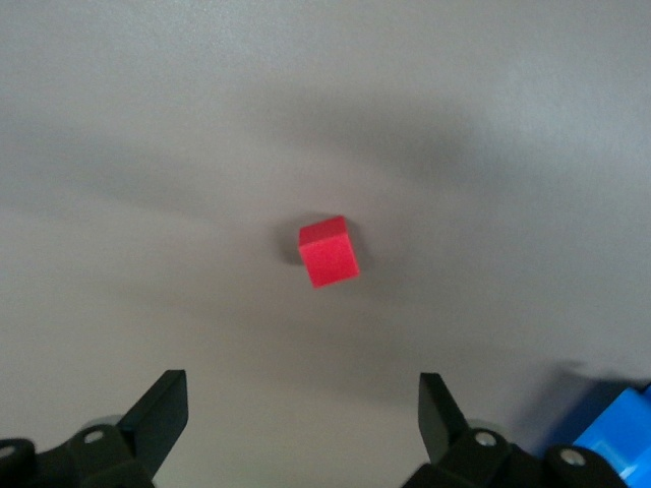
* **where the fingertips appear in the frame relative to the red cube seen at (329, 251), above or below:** Below
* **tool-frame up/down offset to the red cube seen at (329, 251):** Up by 0.051 m
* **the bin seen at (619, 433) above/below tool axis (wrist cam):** Down by 0.107 m
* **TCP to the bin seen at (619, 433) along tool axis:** 0.155 m
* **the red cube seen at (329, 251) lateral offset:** Right by 0.010 m
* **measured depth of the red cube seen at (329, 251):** 0.266 m
